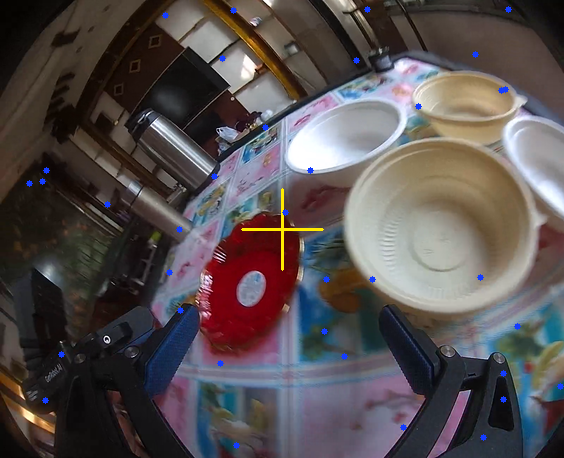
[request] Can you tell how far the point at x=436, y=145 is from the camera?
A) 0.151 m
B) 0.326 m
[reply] A)
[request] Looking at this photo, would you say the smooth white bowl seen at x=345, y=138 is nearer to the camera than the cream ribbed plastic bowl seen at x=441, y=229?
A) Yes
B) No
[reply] B)
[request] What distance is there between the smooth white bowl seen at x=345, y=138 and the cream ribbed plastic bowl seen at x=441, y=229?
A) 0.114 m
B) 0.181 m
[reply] B)
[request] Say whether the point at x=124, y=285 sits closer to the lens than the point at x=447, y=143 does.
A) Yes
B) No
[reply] B)
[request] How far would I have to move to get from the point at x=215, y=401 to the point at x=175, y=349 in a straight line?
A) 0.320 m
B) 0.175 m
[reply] B)
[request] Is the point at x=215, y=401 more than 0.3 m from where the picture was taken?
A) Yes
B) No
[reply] B)
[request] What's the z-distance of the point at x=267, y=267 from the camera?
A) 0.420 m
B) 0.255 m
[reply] B)
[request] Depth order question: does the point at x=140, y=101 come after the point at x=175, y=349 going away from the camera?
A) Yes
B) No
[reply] A)
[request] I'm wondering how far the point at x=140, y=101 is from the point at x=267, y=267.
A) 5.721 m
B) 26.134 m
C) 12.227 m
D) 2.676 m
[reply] D)
